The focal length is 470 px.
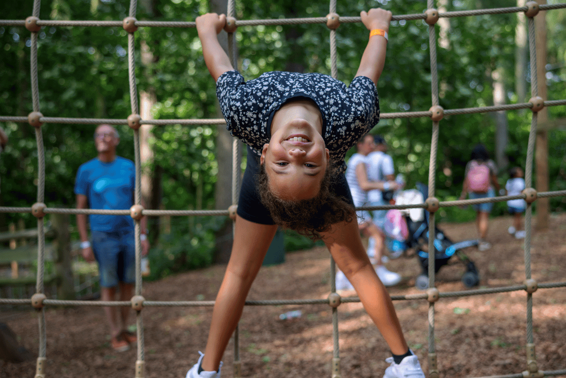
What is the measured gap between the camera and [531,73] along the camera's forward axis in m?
2.20

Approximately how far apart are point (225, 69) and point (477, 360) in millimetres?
2335

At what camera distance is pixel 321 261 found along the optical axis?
6.88 m

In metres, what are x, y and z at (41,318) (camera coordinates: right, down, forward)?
(-1.17, 0.63, 2.31)

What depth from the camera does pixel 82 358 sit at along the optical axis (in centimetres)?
352

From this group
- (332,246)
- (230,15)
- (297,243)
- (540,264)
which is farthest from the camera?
(297,243)

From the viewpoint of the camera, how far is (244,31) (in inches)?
273

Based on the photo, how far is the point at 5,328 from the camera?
3416 mm

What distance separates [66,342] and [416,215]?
10.7 ft

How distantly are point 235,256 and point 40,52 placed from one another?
708cm

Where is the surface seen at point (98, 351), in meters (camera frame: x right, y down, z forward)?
(-1.42, 1.25, 3.67)

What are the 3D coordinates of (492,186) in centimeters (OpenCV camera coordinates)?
(324, -3, 725)

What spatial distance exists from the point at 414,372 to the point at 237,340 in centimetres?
83

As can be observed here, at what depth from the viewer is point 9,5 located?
7631 millimetres

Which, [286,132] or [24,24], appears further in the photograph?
[24,24]

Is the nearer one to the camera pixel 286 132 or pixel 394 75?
pixel 286 132

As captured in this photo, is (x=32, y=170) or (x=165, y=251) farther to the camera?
(x=32, y=170)

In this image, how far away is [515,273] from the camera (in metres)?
4.91

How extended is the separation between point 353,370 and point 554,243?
4.73 metres

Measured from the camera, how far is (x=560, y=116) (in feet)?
43.4

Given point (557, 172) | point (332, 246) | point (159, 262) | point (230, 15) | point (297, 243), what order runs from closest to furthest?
point (332, 246)
point (230, 15)
point (159, 262)
point (297, 243)
point (557, 172)

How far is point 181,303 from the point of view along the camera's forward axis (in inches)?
87.9

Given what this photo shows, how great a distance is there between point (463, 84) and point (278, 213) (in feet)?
25.1
